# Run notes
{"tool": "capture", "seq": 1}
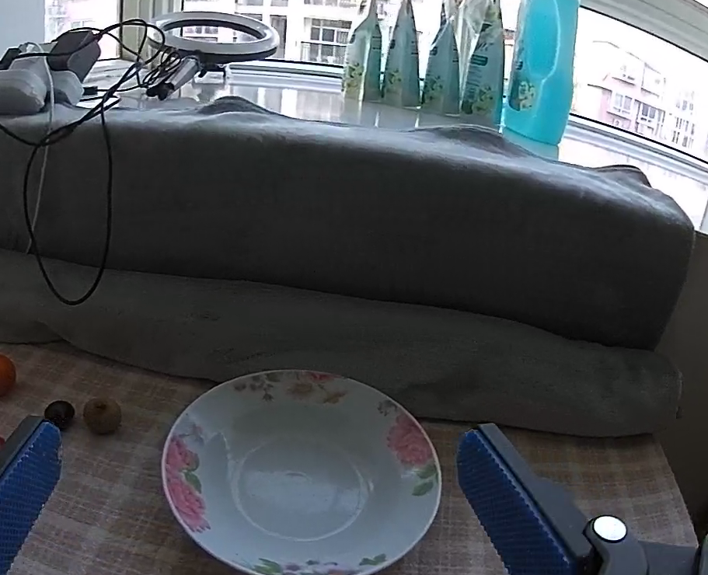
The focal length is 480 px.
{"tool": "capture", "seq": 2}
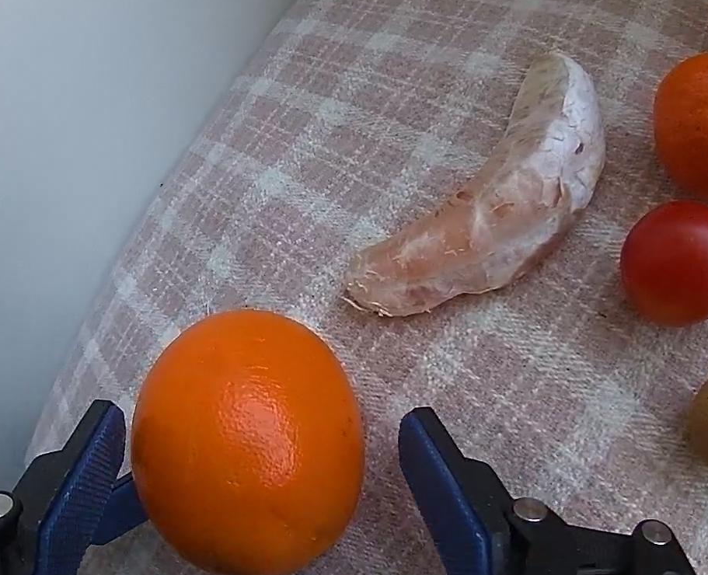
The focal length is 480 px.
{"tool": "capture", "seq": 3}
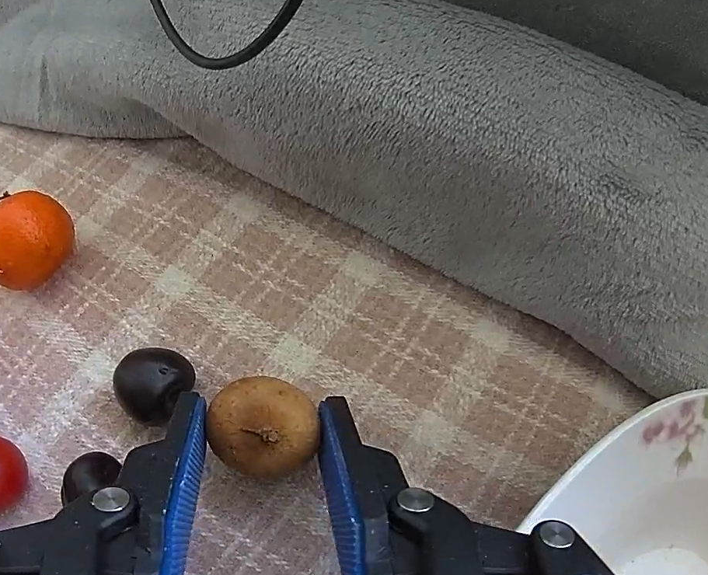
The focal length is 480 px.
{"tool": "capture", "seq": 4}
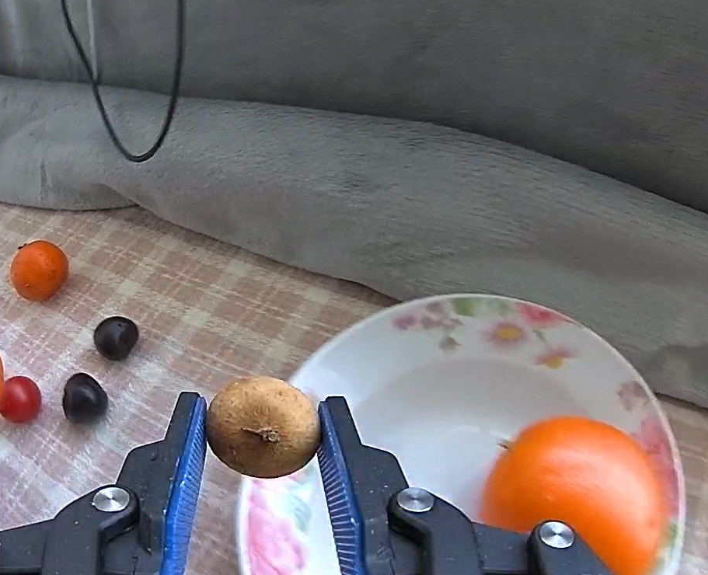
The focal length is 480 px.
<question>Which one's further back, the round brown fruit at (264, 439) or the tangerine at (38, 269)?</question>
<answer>The tangerine.</answer>
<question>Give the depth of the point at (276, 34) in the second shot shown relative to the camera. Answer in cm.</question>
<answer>Approximately 22.4 cm.</answer>
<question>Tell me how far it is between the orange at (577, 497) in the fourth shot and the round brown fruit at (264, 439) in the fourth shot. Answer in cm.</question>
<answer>Approximately 9.9 cm.</answer>
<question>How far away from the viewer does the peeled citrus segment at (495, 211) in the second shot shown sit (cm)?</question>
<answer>Approximately 11.9 cm.</answer>
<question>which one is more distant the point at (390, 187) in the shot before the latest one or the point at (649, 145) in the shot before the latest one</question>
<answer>The point at (390, 187) in the shot before the latest one.</answer>
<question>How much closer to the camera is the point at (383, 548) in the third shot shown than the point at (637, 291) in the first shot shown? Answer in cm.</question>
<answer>29.4 cm.</answer>
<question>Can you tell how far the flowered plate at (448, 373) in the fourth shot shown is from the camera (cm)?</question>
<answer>Approximately 20.3 cm.</answer>
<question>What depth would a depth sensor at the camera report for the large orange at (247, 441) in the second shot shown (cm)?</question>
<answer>Approximately 9.9 cm.</answer>
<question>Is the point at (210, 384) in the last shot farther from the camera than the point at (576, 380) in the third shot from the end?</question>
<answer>Yes.</answer>
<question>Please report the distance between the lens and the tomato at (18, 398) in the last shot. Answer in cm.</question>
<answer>Approximately 18.5 cm.</answer>
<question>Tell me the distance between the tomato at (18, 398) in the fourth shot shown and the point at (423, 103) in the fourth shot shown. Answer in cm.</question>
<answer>Approximately 24.3 cm.</answer>
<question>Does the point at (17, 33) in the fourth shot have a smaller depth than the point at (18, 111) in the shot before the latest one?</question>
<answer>No.</answer>
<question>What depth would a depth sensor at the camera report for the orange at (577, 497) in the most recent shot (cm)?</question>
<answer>Approximately 12.8 cm.</answer>
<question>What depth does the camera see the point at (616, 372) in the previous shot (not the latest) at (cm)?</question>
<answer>Approximately 15.0 cm.</answer>
